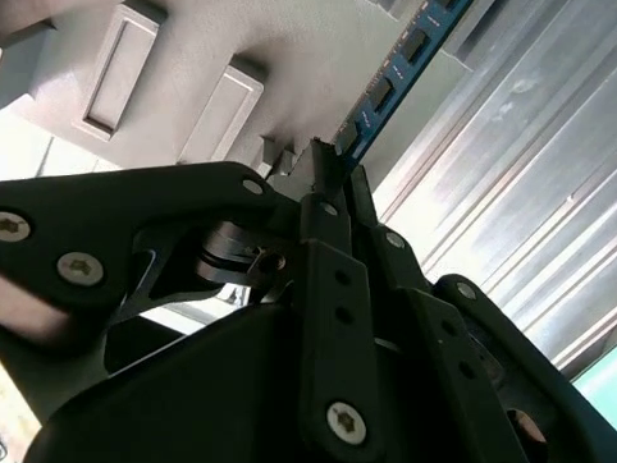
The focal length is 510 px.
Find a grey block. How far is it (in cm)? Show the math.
Position in the image: (136, 21)
Edges: (89, 132), (145, 1)
Size in pixels = √((145 − 89)² + (132 − 1)²) = 142 px
Real size ≈ 6.0 cm
Distance = focal length × real size ÷ size in pixels = 510 × 6.0 ÷ 142 = 21.5 cm
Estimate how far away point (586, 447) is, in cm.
8.9
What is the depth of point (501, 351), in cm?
10.9
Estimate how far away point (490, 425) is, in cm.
7.7
